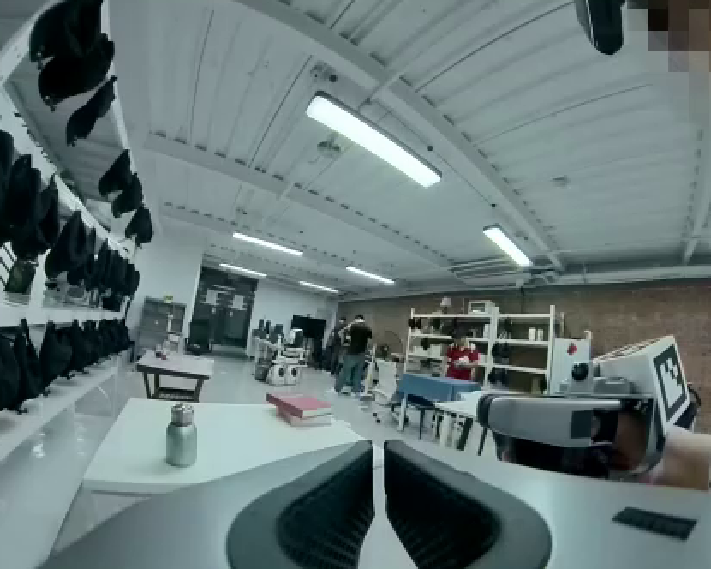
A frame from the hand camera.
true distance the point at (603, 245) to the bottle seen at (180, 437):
15.2ft
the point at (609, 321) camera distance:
9.4ft
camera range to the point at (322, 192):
10.9ft
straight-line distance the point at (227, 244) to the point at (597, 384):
19.4ft
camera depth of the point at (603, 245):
9.1ft
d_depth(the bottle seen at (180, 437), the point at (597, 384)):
1.0ft
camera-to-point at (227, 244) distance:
17.1ft
